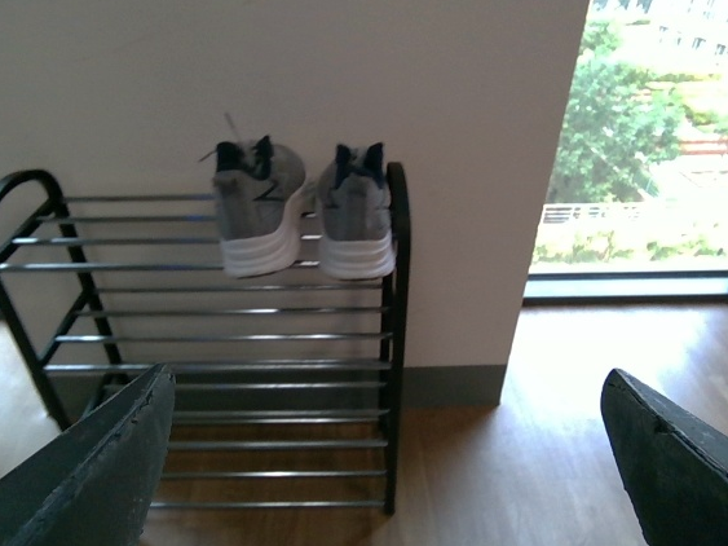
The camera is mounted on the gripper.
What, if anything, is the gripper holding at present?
The gripper is not holding anything.
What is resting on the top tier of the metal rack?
A pair of grey shoes.
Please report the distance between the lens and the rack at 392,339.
Around 58.3 centimeters.
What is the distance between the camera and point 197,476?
Estimated at 86.5 centimeters.
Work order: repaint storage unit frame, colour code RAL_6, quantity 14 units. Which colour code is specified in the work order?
RAL_6
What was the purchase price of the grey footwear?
The price cannot be determined from the photo.
